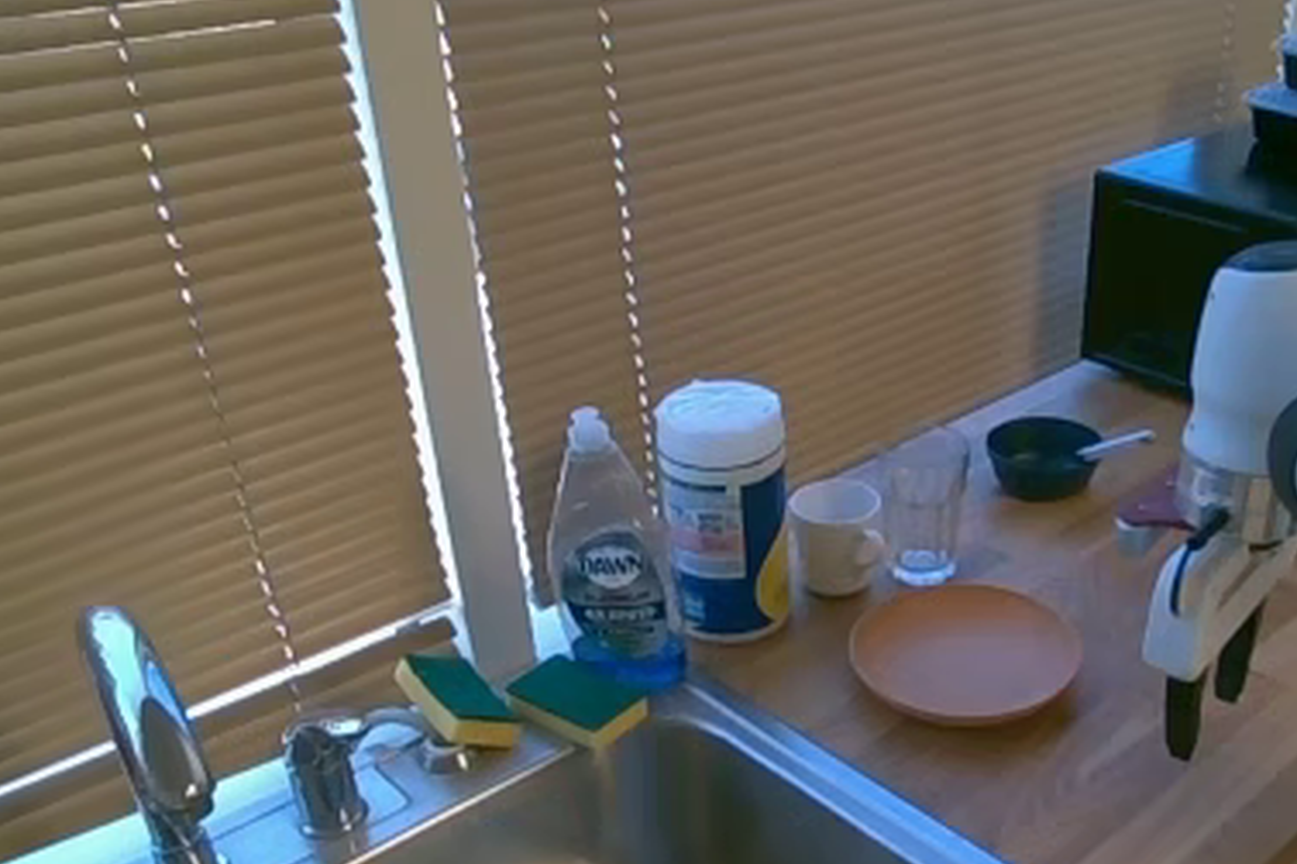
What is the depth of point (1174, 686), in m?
0.934
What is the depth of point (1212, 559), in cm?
86.4
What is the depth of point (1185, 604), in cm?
85.8
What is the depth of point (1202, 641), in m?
0.875
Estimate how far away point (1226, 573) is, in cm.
87.2
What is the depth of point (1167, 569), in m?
0.863
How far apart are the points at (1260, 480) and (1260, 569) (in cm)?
10.1
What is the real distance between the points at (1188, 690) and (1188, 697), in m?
0.006
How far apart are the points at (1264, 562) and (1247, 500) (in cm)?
9.0
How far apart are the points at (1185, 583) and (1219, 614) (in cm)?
4.9
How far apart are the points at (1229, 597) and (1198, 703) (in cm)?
8.5
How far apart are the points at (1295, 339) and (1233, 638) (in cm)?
27.1
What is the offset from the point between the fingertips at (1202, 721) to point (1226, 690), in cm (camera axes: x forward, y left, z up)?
2.6, -2.5, 2.0
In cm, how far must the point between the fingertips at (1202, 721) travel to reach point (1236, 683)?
4.3
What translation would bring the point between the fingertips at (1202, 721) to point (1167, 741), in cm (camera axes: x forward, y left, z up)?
-3.5, 3.3, -1.0
